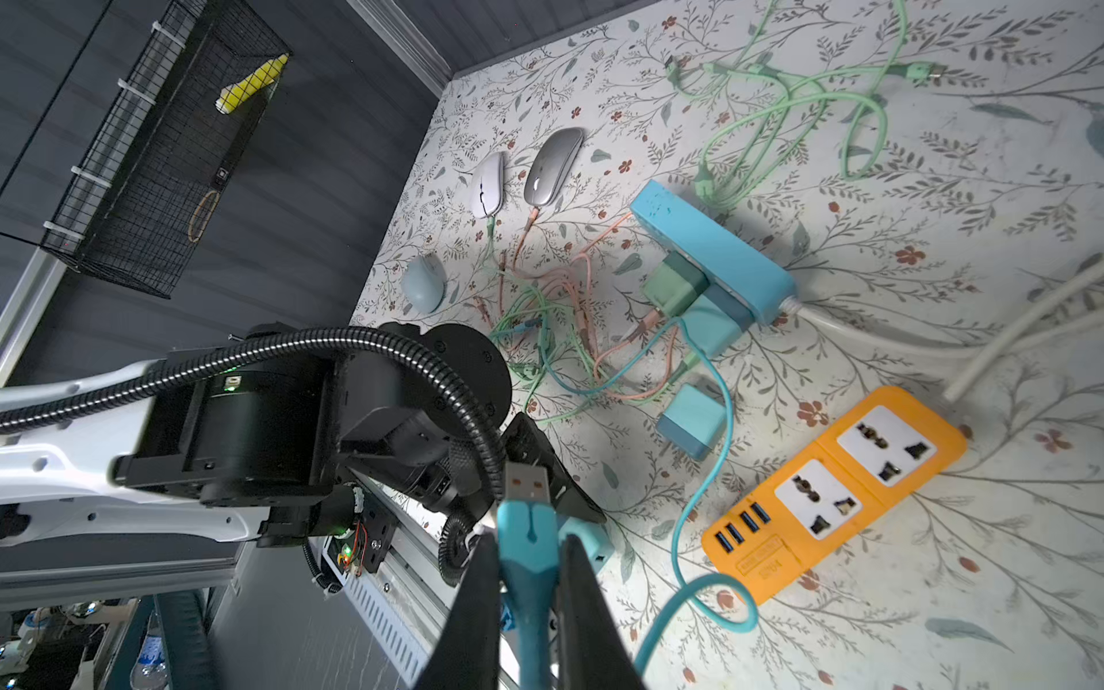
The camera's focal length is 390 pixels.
Query: How far does the table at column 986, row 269 lie from the point of view of this shot?
Result: 0.254 m
Query: Please compute the straight-line distance between the orange power strip at column 836, row 490 and the round blue-grey mouse at column 422, row 282.
Result: 0.531 m
Query: which one is more distant the grey mouse at column 554, row 158 or the plug
Result: the grey mouse
Query: i need the depth for the round blue-grey mouse at column 422, row 282
Result: 0.593 m
